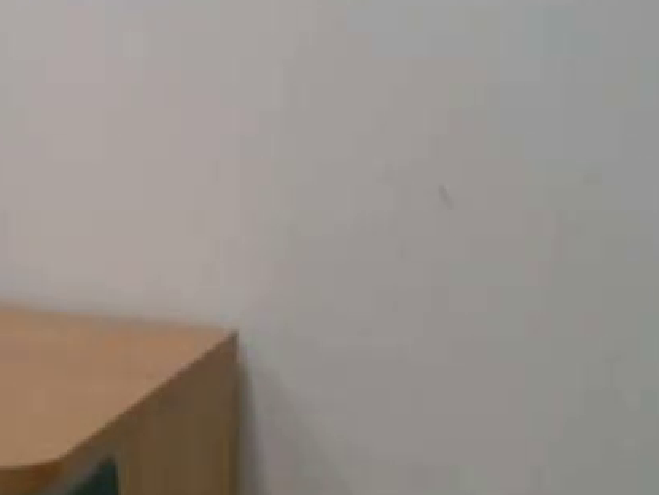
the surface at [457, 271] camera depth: 672 millimeters.
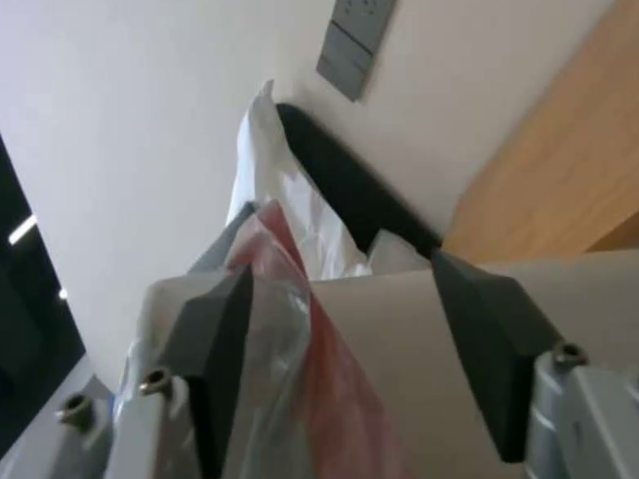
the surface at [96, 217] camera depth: 1681 millimeters.
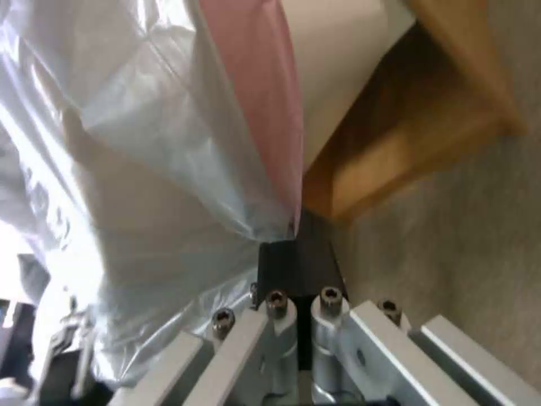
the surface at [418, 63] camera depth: 567 millimeters.
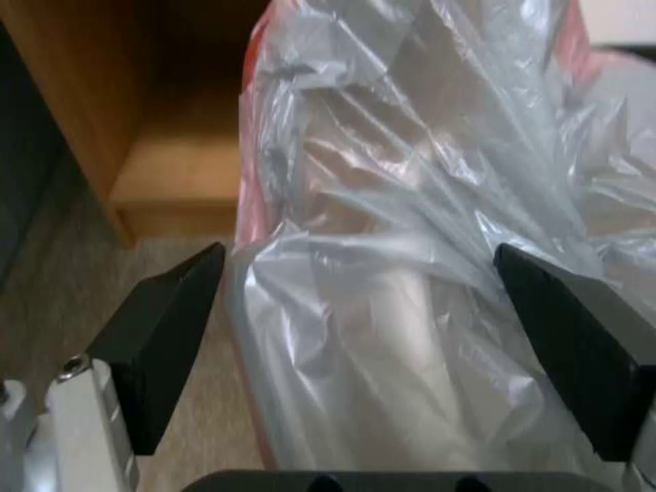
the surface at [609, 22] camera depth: 607 millimeters.
